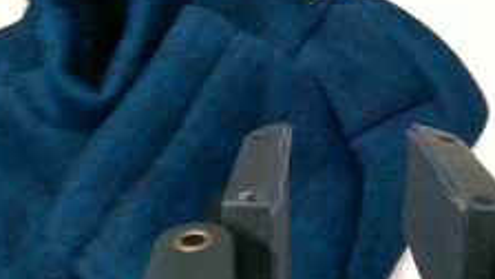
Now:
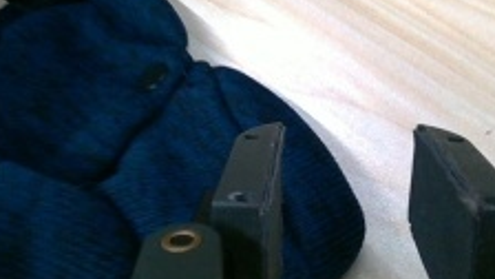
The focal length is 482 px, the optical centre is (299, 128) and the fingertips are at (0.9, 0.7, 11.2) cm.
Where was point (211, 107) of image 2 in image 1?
[365, 18]
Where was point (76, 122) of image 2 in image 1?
[259, 26]
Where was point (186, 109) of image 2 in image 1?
[344, 19]
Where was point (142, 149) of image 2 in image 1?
[315, 50]
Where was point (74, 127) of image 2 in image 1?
[258, 29]
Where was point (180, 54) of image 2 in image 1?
out of view
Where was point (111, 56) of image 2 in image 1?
out of view
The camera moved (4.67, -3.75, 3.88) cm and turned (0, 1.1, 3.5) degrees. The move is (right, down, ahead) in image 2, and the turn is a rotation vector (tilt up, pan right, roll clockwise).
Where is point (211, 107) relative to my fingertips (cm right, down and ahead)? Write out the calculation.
In image 1: (365, 18)
Lens distortion: small
With the camera's turn undone = (365, 18) rotated by (0, -1.1, -3.5) degrees = (349, 15)
Parallax in x = 349 - 211 = 138 px
Pixels from centre = 349 - 299 = 50 px
Depth = (focal length * move right - pixels from centre * move ahead) / parallax = (482 * 4.67 - 50 * 3.88) / 138 = (2250.94 - 194) / 138 = 2056.94 / 138 = 14.9 cm
Right of the camera = (x - centre x) * depth / focal length = (211 - 299) * 14.9 / 482 = -2.7 cm
Down from the camera = (y - centre y) * depth / focal length = (107 - 128) * 14.9 / 482 = -0.6 cm
Offset = (right, down, depth) - fingertips = (-2.7, -0.6, 14.9) - (0.9, 0.7, 11.2) = (-3.6, -1.3, 3.7) cm
If I closed now, would that point be between the fingertips? no
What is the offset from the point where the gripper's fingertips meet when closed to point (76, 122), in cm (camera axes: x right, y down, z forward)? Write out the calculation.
In image 1: (259, 26)
Lens distortion: small
With the camera's turn undone = (259, 26) rotated by (0, -1.1, -3.5) degrees = (244, 29)
Parallax in x = 244 - 76 = 168 px
Pixels from centre = 244 - 299 = -55 px
Depth = (focal length * move right - pixels from centre * move ahead) / parallax = (482 * 4.67 - (-55) * 3.88) / 168 = (2250.94 - (-213.4)) / 168 = 2464.34 / 168 = 14.7 cm
Right of the camera = (x - centre x) * depth / focal length = (76 - 299) * 14.7 / 482 = -6.8 cm
Down from the camera = (y - centre y) * depth / focal length = (122 - 128) * 14.7 / 482 = -0.2 cm
Offset = (right, down, depth) - fingertips = (-6.8, -0.2, 14.7) - (0.9, 0.7, 11.2) = (-7.7, -0.9, 3.5) cm
If I closed now, would that point be between the fingertips? no
